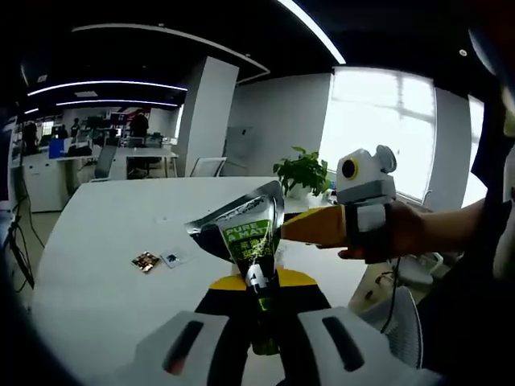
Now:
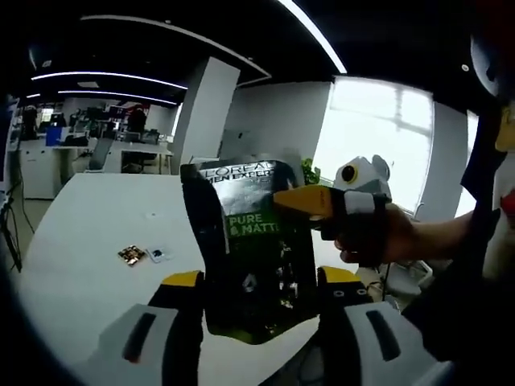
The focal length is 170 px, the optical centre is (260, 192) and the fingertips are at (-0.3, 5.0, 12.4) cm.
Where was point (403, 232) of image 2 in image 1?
[411, 227]
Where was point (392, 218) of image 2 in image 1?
[399, 215]
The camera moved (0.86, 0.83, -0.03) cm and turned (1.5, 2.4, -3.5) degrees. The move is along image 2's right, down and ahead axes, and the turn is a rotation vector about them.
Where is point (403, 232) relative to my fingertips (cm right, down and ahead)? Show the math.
Match in image 1: (411, 227)
Lens distortion: too large to triangulate
Depth ≈ 14.2 cm
Right of the camera ≈ 16.8 cm
Down from the camera ≈ 4.8 cm
From the fingertips = (right, down, depth) − fingertips = (16.8, 4.8, 14.2) − (-0.3, 5.0, 12.4) = (17.1, -0.2, 1.8) cm
If I closed now, would that point be between the fingertips? no
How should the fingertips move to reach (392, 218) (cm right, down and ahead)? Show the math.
Match in image 1: (399, 215)
Lens distortion: too large to triangulate
Depth ≈ 14.8 cm
Right of the camera ≈ 14.9 cm
Down from the camera ≈ 3.0 cm
From the fingertips = (right, down, depth) − fingertips = (14.9, 3.0, 14.8) − (-0.3, 5.0, 12.4) = (15.2, -2.0, 2.4) cm
If I closed now, would that point be between the fingertips? no
